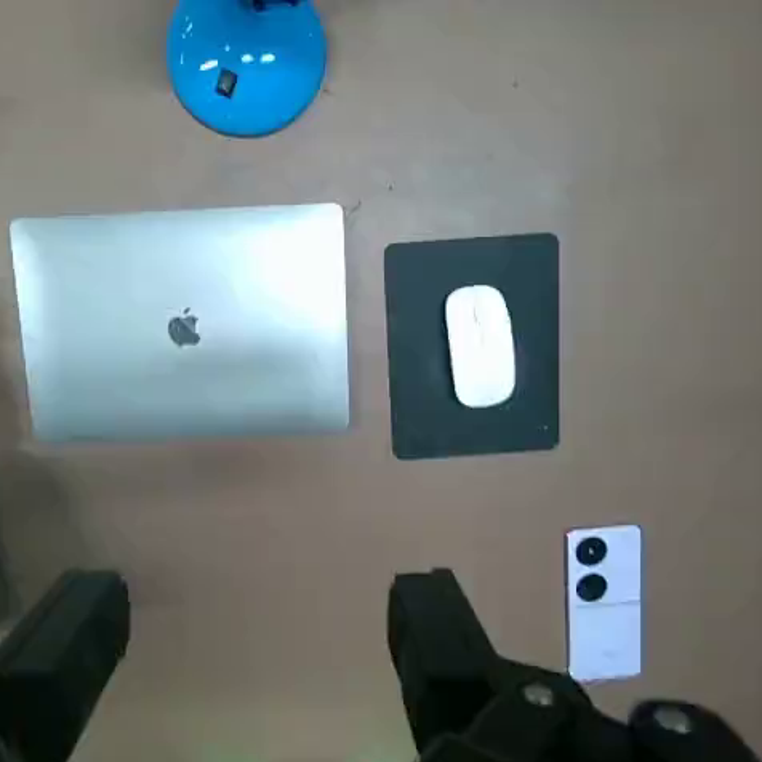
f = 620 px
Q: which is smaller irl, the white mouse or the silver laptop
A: the white mouse
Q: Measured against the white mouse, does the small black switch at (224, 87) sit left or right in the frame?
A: left
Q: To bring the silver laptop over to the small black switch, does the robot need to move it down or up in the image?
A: up
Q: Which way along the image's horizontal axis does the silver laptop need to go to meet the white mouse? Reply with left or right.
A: right
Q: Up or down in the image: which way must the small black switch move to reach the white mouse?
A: down
